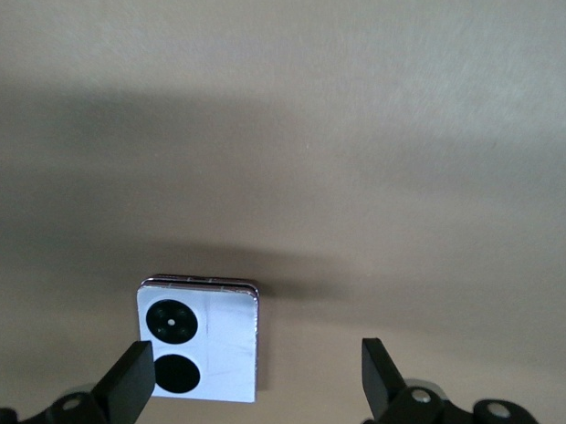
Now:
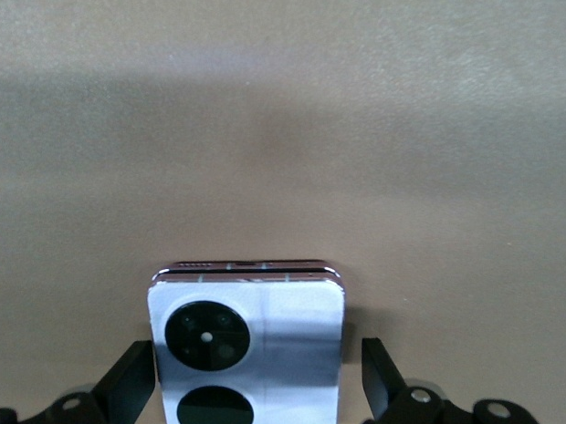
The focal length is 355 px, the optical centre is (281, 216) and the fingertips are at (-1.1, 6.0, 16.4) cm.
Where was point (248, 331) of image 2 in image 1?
[197, 320]
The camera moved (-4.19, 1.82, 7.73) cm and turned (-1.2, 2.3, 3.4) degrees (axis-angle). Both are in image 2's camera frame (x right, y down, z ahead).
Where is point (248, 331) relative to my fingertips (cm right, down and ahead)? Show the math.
Match in image 1: (197, 320)
Lens distortion: small
Without the rotation = (197, 320) rotated by (1.2, -2.3, -3.4) degrees = (189, 318)
Disparity in x = 189 − 248 = -59 px
Pixels from centre = 189 − 281 = -92 px
Depth = (focal length × move right − pixels from centre × move ahead) / disparity = (355 × (-4.19) − (-92) × 7.73) / (-59) = (-1487.45 − (-711.16)) / (-59) = -776.29 / (-59) = 13.2 cm
Right of the camera = (x − centre x) × depth / focal length = (248 − 281) × 13.2 / 355 = -1.2 cm
Down from the camera = (y − centre y) × depth / focal length = (331 − 216) × 13.2 / 355 = 4.3 cm
Offset = (right, down, depth) − fingertips = (-1.2, 4.3, 13.2) − (-1.1, 6.0, 16.4) = (-0.1, -1.7, -3.2) cm
Would closing now pinch that exact spot? no
